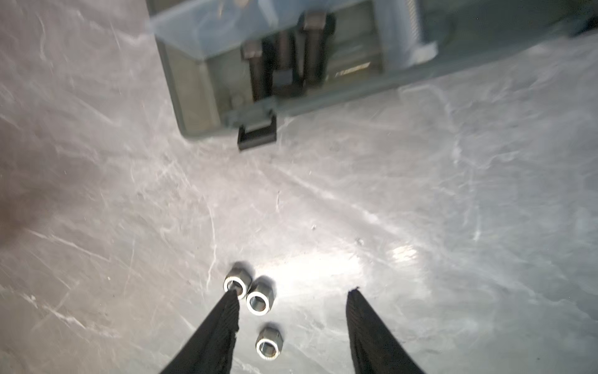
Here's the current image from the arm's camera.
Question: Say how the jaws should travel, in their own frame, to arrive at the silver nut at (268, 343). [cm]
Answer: Left by 2.6 centimeters / down by 14.2 centimeters / forward by 5.9 centimeters

